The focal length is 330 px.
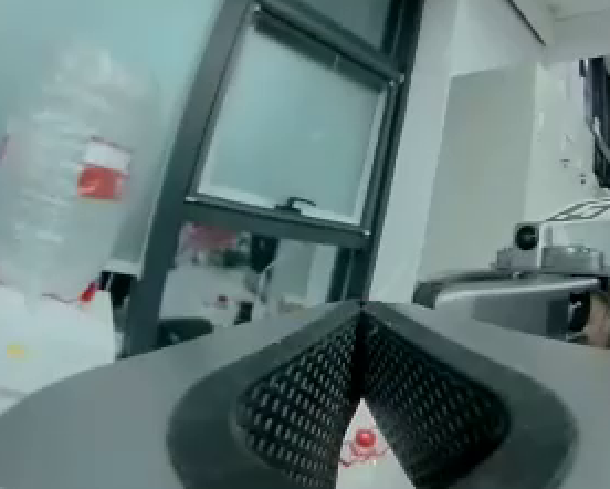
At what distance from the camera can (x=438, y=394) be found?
80mm

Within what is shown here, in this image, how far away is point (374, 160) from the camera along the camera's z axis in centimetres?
154.1

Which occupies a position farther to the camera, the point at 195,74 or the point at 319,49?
the point at 319,49

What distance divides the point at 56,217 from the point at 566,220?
650 mm

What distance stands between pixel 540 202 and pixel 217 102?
1224 millimetres

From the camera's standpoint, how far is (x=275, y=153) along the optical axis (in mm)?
1309

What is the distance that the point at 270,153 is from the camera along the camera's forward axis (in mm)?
1300

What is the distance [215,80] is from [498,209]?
3.615ft

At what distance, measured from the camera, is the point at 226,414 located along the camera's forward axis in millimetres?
65

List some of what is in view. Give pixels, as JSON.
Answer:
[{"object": "water dispenser", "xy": [18, 341]}]

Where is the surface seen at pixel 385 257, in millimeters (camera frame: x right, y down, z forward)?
(358, 68, 1513)

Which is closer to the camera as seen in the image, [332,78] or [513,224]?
[513,224]

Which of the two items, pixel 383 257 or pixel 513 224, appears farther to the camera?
pixel 383 257

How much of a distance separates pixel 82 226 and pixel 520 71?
4.635 feet

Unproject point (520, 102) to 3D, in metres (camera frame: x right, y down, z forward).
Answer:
(0.794, -0.480, 0.989)

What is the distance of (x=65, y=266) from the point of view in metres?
0.558

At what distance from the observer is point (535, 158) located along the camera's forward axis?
3.235 feet

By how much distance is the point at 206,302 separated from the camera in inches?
59.98
